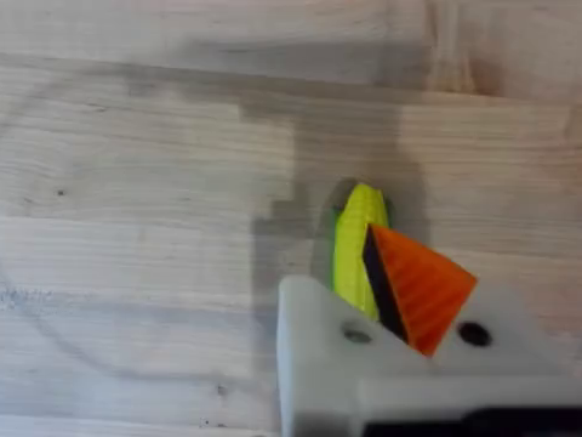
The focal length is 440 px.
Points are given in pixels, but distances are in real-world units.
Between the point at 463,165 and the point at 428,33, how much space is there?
3.06 inches

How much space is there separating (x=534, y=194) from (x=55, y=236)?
0.952 feet

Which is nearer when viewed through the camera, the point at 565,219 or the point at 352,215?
the point at 352,215

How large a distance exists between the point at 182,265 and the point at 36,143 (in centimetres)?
10.9

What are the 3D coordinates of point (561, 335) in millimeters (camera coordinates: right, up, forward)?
(176, -76, 299)

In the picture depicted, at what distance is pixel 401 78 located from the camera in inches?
10.00

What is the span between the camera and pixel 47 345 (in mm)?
274

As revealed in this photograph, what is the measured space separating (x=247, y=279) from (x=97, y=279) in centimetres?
9.3

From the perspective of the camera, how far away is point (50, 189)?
0.252m

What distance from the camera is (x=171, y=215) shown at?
0.857ft

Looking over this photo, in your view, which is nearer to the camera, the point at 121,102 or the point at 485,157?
the point at 121,102

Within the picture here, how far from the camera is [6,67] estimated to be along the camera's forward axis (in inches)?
9.28

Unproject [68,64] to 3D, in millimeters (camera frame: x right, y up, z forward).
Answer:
(-123, 85, 238)

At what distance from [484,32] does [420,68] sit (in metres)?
0.039

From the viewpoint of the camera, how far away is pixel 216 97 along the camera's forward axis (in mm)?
248

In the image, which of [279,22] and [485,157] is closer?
[279,22]

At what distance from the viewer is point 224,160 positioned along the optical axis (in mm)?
257

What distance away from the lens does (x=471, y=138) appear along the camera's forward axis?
0.265 m

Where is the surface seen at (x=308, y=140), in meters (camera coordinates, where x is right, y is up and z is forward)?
(0.010, 0.045, 0.258)

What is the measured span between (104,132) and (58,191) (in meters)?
0.045

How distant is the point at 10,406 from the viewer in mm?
281
